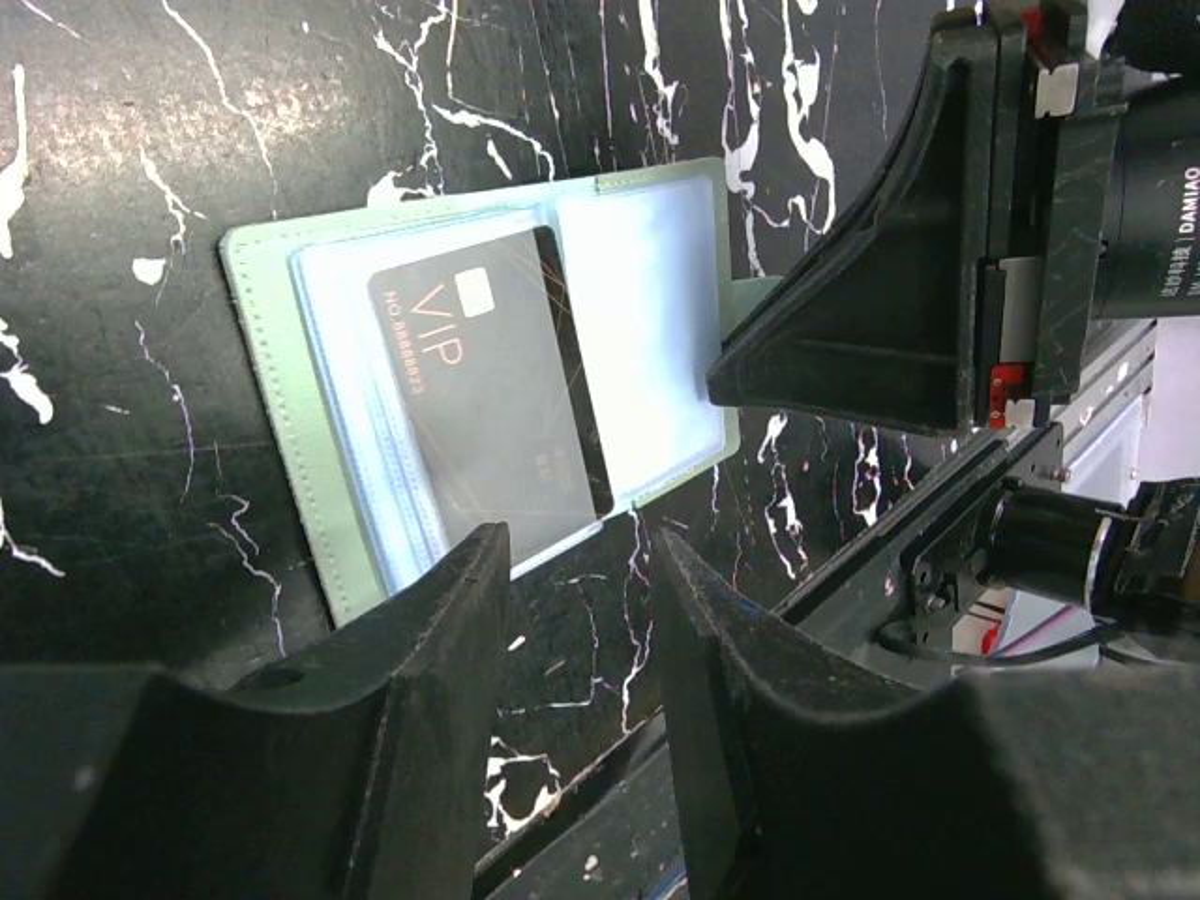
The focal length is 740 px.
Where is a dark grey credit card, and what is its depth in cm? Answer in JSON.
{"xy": [477, 323], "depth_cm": 18.4}
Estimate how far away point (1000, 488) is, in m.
0.432
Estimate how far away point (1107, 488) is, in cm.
59.9
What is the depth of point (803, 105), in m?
0.271
